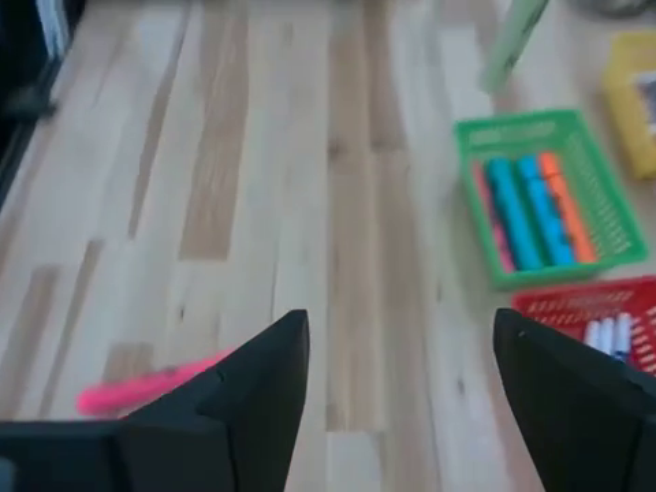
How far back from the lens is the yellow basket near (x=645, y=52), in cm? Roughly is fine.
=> 44
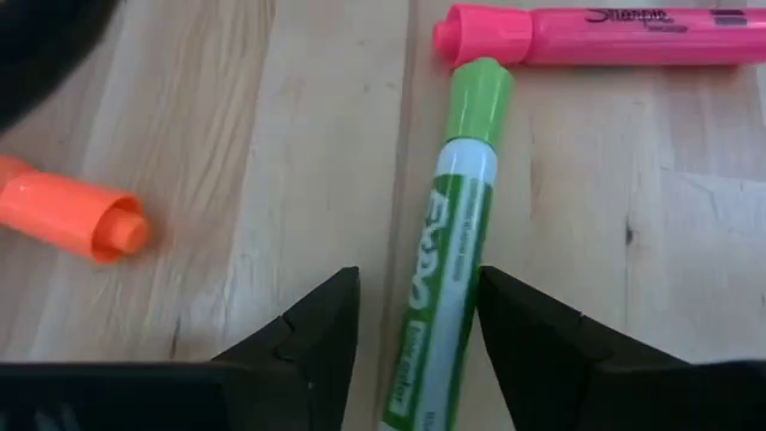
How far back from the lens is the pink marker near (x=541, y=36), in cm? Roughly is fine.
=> 10
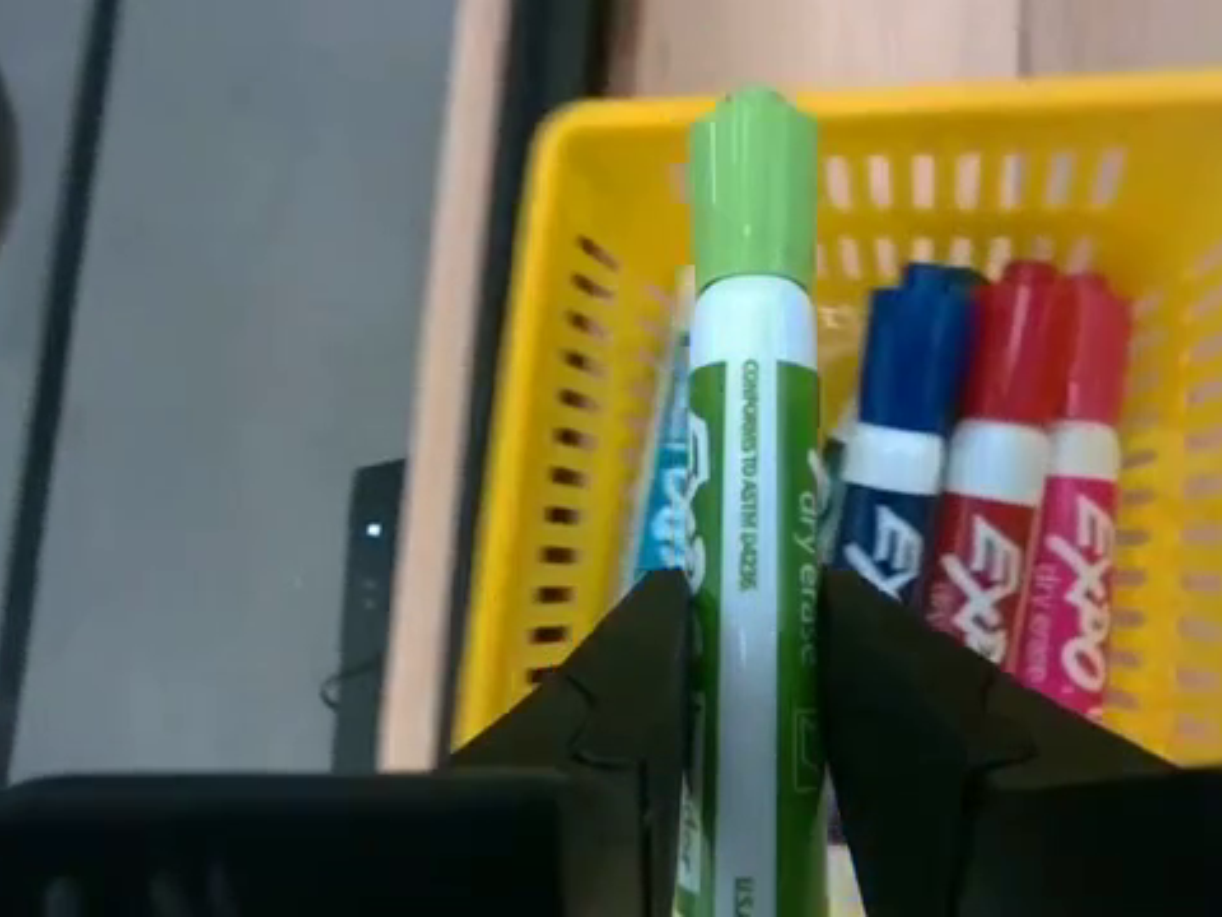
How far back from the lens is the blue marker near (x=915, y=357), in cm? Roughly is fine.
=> 14
